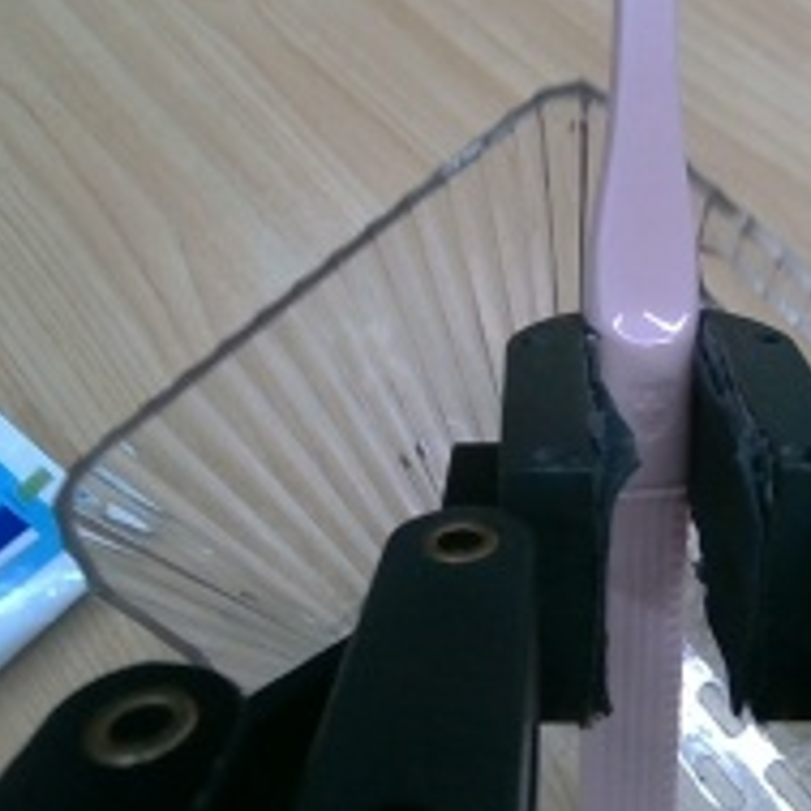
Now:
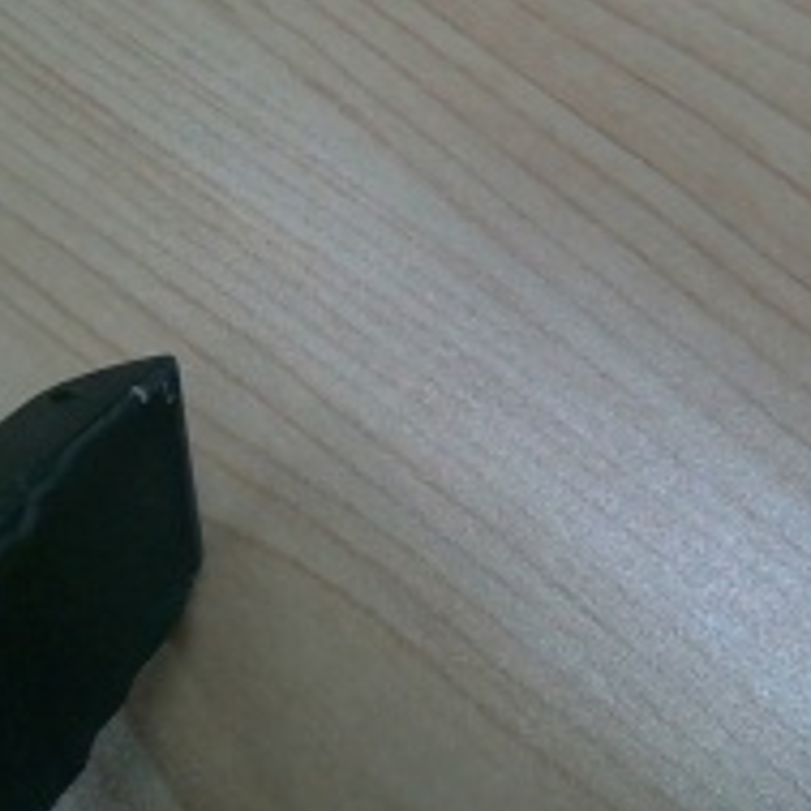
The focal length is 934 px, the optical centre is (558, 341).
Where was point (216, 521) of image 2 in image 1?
out of view
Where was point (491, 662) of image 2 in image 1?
out of view
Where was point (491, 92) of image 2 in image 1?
out of view
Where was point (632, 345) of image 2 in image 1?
out of view
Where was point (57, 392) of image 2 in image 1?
on the gripper
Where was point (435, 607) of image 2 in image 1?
out of view
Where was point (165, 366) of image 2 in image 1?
on the gripper
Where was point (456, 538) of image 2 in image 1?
out of view
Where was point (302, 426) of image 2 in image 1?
out of view
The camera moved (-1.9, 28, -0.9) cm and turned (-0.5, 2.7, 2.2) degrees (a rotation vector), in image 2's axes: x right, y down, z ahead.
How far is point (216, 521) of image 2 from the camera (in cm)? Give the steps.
Same point in image 1: out of view, so can't triangulate
Estimated depth ≈ 10.0 cm
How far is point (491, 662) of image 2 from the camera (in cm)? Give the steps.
Same point in image 1: out of view, so can't triangulate
Estimated depth ≈ 9.3 cm
